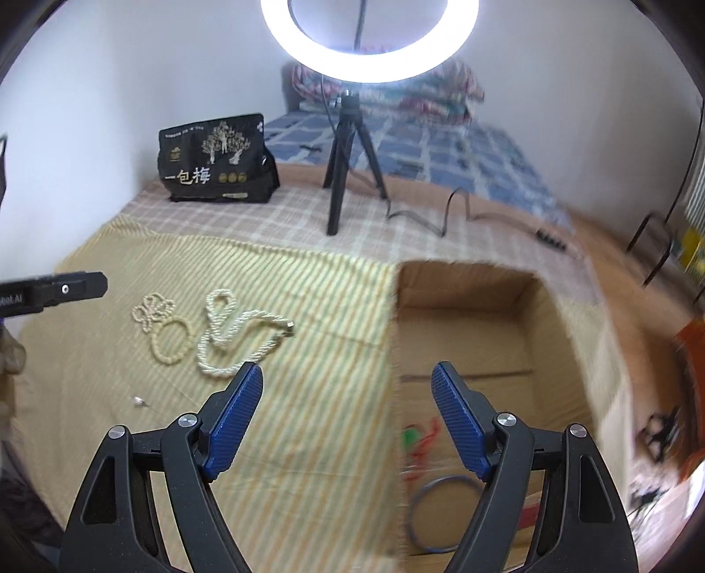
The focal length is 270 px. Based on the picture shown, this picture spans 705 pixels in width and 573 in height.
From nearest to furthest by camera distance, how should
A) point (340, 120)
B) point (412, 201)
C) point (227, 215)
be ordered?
1. point (340, 120)
2. point (227, 215)
3. point (412, 201)

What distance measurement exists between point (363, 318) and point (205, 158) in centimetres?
37.9

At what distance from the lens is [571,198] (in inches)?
46.85

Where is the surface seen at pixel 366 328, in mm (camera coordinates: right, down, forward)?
(19, 34, 267)

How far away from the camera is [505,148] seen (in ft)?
2.75

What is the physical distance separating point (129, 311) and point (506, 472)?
1.256 ft

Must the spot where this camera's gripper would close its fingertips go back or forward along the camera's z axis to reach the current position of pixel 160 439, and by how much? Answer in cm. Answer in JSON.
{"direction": "back", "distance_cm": 7.0}

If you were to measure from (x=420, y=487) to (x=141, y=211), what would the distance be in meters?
0.62

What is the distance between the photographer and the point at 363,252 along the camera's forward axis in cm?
33.9

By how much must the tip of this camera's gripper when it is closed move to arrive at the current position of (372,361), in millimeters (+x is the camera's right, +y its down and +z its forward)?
(22, 26, 115)

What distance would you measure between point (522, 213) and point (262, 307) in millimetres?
504

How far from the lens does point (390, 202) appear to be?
427 millimetres

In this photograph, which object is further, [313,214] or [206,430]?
[313,214]

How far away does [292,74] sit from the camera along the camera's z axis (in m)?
0.79

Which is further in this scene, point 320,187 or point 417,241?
point 320,187

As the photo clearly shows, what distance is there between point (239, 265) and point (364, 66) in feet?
0.96

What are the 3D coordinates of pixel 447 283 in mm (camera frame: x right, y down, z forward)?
(100, -10, 256)

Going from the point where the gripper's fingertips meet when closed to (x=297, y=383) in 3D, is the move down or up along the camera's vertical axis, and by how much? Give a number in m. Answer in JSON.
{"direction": "down", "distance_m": 0.043}

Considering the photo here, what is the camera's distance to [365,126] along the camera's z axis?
32.6 cm

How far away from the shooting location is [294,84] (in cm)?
82.1

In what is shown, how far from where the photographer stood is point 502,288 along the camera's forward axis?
0.26 meters

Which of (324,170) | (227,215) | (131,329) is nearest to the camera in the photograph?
(131,329)

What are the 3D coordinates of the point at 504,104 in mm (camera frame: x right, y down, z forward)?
(836, -1006, 999)

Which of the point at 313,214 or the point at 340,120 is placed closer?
the point at 340,120

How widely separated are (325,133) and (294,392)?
2.441 feet

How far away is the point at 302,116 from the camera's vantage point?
35.28 inches

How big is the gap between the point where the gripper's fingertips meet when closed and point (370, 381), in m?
0.11
